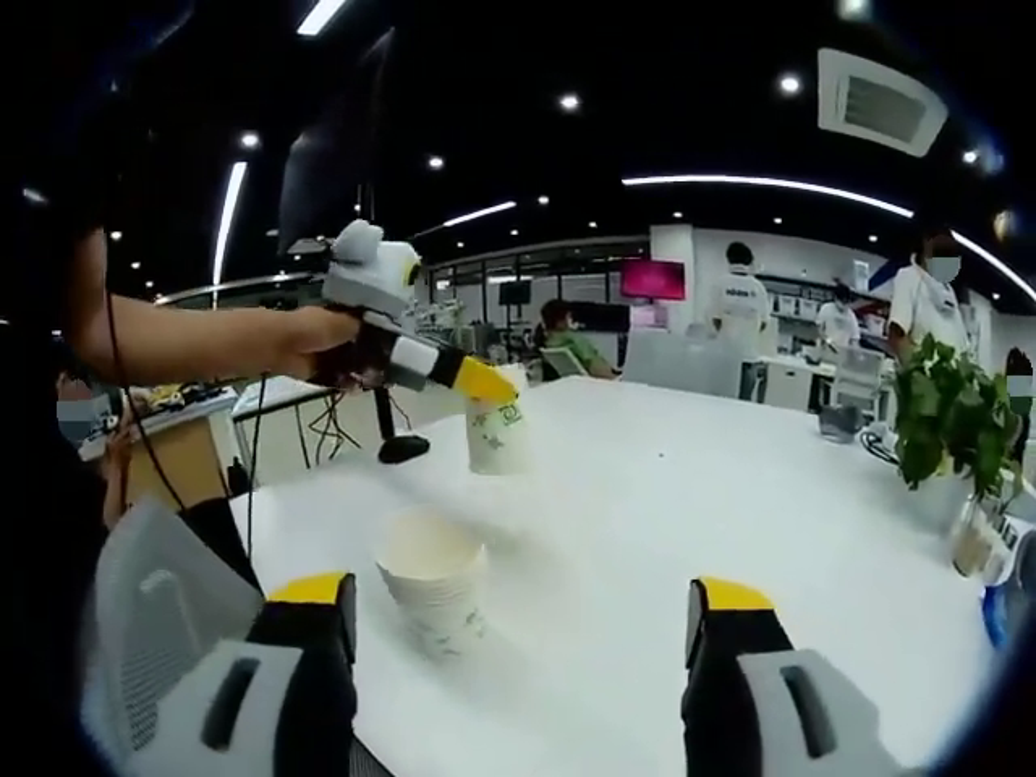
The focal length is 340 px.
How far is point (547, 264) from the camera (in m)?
5.313
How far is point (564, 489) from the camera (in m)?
0.491
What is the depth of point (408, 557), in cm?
20.3
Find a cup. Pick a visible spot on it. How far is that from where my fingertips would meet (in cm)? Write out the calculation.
Where the fingertips would meet: pixel (546, 555), depth ≈ 12.8 cm
Cup: pixel (497, 428), depth ≈ 28.0 cm
Ahead = object depth − fingertip depth = 28.0 − 12.8 = 15.2 cm
Right of the fingertips ≈ -2.8 cm
Down from the fingertips ≈ -4.6 cm
Straight-line distance = √(ahead² + right² + down²) = √(15.2² + (-2.8)² + (-4.6)²) = 16.1 cm
